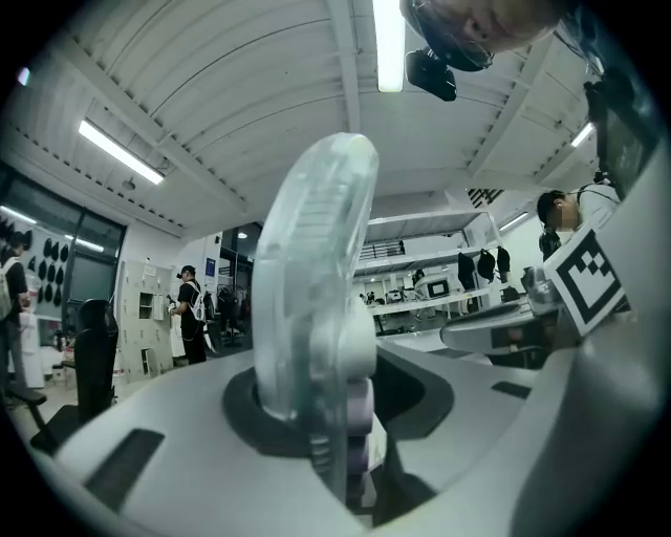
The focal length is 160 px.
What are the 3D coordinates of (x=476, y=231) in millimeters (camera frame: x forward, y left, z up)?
(1706, -1900, 482)

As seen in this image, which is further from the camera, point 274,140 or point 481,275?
point 274,140

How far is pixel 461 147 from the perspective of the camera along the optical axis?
5.042 feet

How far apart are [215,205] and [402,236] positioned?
2993mm

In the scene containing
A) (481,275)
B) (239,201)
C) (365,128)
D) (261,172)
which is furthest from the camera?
(239,201)

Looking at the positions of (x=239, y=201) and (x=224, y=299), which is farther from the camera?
(x=224, y=299)

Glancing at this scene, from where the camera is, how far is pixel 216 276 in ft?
11.568

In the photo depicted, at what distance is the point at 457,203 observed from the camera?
1930 mm

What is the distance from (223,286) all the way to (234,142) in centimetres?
361.5

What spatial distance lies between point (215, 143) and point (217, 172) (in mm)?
490

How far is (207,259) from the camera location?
3282 millimetres

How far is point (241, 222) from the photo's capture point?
2.530 m

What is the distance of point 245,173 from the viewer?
179.6 centimetres

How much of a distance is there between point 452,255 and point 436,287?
0.355 meters

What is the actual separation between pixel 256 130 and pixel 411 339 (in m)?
2.703

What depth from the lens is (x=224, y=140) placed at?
123.5 centimetres

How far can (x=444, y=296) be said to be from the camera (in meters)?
1.398

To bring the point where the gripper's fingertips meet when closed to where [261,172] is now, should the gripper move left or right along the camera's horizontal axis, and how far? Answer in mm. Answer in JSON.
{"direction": "left", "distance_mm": 1019}

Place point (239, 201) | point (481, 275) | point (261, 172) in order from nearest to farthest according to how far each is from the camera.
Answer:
point (481, 275)
point (261, 172)
point (239, 201)

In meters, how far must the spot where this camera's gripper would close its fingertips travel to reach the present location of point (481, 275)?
1.752

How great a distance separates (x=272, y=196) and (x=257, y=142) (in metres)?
1.011

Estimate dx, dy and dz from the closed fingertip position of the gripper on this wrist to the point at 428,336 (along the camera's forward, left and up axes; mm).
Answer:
(1329, -951, -672)

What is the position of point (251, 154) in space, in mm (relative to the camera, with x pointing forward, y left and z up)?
(1531, 1022, 1348)

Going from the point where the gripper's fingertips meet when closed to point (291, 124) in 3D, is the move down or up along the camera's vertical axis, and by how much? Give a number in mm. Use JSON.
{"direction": "up", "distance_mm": 1517}

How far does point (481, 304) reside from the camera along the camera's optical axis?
1.654 metres

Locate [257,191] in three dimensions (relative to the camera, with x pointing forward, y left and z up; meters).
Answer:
(2.178, 1.225, 1.173)
